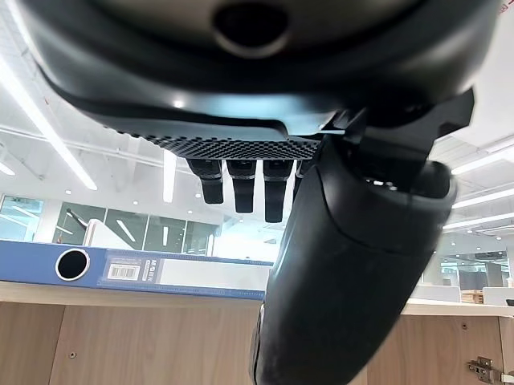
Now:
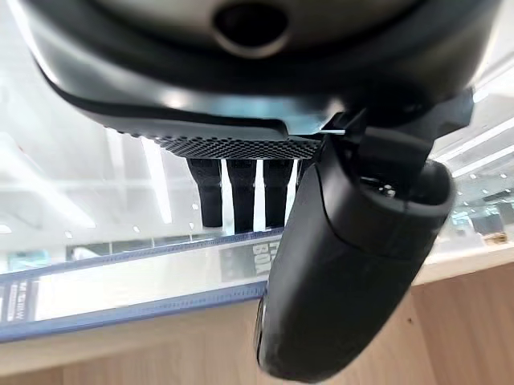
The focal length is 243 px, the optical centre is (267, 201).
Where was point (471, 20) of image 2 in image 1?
on the gripper
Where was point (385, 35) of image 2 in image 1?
on the gripper
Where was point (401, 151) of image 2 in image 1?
on the gripper
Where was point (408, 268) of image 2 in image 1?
on the gripper
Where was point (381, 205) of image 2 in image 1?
on the gripper
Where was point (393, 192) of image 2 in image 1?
on the gripper
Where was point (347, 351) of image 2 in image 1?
on the gripper
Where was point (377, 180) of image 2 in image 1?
on the gripper
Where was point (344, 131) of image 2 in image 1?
on the gripper
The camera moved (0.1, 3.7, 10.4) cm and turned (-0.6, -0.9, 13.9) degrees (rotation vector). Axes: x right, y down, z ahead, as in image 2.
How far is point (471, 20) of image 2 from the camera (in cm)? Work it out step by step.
In image 1: it moves with the camera, so can't triangulate
Depth ≈ 4.1 cm
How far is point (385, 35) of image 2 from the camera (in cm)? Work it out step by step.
In image 1: it moves with the camera, so can't triangulate
Depth ≈ 4.4 cm
